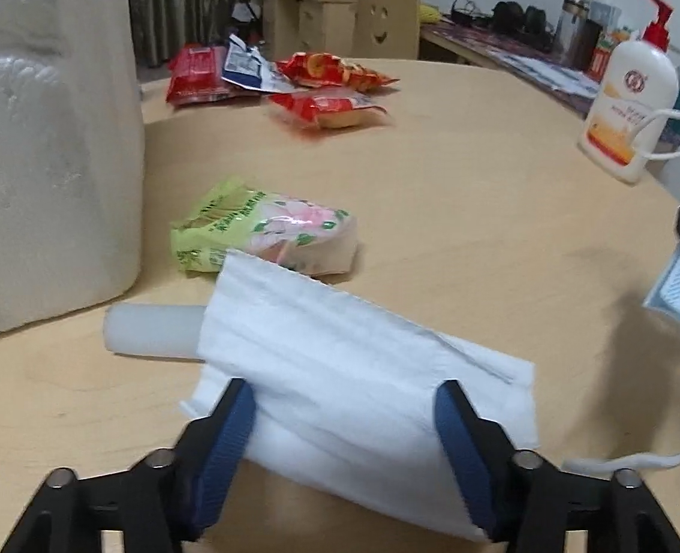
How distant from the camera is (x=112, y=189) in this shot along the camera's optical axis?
0.124m

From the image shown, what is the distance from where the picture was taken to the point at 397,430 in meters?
0.110

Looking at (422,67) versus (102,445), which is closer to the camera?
(102,445)

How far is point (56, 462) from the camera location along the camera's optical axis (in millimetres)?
93

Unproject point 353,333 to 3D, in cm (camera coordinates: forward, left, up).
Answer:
(12.1, -0.4, -1.9)

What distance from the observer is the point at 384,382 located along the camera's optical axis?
0.383 feet

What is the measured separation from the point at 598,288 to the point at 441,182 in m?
0.120

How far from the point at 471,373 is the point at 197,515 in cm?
10.0

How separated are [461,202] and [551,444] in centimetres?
14.8

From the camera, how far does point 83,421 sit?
0.348 feet

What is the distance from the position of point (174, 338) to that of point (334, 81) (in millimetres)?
268

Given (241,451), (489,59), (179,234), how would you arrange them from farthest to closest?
(489,59) → (179,234) → (241,451)

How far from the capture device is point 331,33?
1.282 meters

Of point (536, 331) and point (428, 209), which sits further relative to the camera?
point (428, 209)

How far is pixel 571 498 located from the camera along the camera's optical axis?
0.059 metres

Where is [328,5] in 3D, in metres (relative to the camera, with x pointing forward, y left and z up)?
(1.184, 0.046, 1.085)

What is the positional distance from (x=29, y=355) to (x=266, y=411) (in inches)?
4.54

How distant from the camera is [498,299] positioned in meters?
0.164

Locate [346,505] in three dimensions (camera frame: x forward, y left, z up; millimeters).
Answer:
(101, -2, -72)

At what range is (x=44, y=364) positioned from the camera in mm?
117

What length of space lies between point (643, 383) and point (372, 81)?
316 millimetres

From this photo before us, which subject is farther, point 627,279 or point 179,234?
point 627,279

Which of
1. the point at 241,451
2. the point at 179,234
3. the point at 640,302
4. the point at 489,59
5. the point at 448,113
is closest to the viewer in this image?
the point at 241,451
